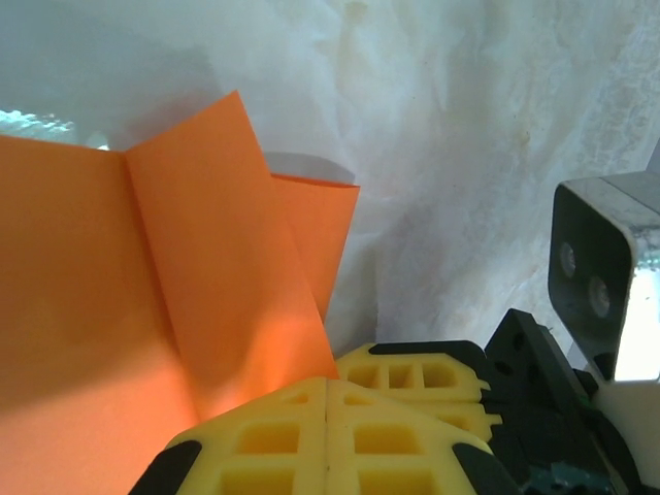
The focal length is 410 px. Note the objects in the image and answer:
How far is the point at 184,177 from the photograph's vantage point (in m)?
0.08

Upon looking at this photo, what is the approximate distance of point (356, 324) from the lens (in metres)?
0.15

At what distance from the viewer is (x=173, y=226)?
0.08m

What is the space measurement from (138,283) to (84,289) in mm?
10

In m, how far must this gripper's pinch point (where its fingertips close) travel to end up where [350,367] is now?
0.03

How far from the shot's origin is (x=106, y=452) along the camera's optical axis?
0.09 meters

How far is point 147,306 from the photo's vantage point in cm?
8.8

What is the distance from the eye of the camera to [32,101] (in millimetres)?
63

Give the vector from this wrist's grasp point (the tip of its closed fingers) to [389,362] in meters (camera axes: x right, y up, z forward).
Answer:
(0.018, 0.002, 0.023)

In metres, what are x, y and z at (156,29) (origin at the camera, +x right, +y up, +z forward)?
(-0.030, 0.039, 0.071)

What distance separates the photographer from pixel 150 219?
81 millimetres

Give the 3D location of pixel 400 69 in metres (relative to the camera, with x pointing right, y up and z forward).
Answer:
(0.023, 0.054, 0.119)

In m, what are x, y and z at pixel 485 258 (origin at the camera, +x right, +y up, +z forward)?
(0.085, -0.004, 0.214)

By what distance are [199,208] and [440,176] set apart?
103mm

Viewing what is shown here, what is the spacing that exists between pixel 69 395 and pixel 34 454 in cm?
1.4

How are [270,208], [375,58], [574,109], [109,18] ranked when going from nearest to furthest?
[109,18]
[270,208]
[375,58]
[574,109]

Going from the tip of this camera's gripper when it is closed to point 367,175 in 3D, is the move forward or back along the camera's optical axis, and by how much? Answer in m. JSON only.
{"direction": "forward", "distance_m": 0.032}

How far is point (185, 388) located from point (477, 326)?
189mm

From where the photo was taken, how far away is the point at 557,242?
0.11 meters

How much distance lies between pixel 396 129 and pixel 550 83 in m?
0.12

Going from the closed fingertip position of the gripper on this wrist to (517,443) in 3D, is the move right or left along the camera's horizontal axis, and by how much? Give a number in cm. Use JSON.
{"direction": "right", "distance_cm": 4.2}

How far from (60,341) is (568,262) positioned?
0.12 m

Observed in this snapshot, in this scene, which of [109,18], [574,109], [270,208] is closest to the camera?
[109,18]

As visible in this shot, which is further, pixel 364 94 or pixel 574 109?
pixel 574 109

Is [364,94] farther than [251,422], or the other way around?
[364,94]

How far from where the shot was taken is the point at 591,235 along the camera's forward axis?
0.09 m
